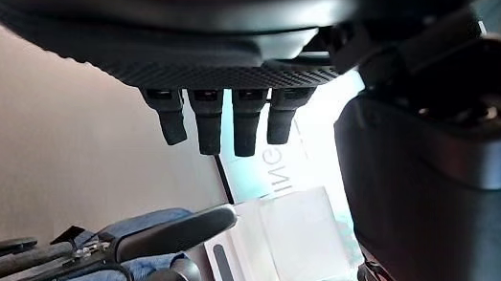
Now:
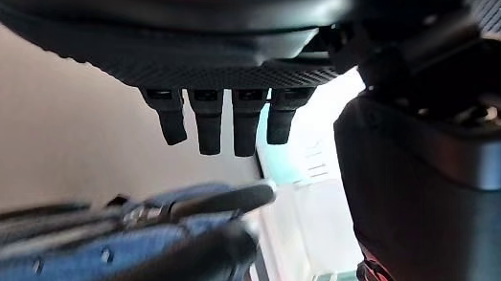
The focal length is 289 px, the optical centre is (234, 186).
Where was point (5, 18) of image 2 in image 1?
on the gripper
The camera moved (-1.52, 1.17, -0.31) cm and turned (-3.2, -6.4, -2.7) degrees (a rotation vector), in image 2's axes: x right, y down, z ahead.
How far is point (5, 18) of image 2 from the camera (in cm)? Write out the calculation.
In image 1: it moves with the camera, so can't triangulate
Estimated depth ≈ 5.5 cm
